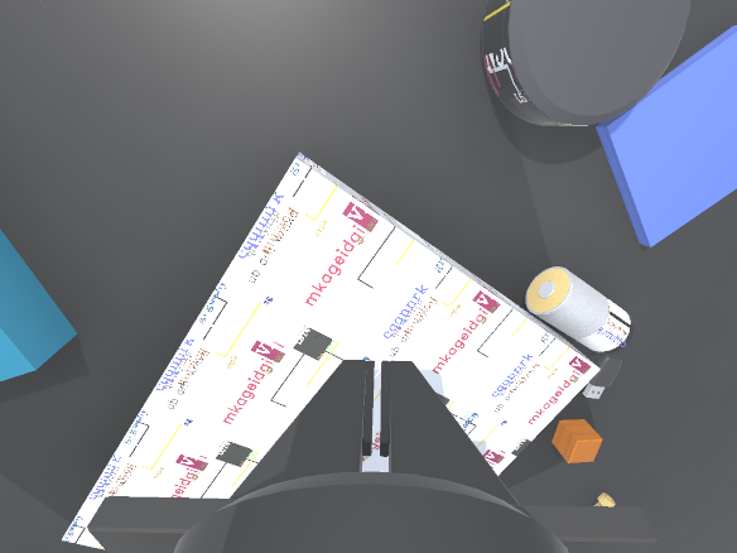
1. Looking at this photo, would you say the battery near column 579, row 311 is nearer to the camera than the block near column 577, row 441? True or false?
True.
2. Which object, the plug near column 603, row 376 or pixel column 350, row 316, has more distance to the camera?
The plug near column 603, row 376.
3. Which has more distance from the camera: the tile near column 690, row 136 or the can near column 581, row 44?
The tile.
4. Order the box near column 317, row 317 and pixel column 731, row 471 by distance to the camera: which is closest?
The box near column 317, row 317.
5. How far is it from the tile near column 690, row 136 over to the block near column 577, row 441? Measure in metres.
0.214 m.
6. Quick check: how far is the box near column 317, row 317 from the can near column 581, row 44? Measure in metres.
0.166 m.
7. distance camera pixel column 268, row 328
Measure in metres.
0.175 m.
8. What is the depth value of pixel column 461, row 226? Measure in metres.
0.215 m.
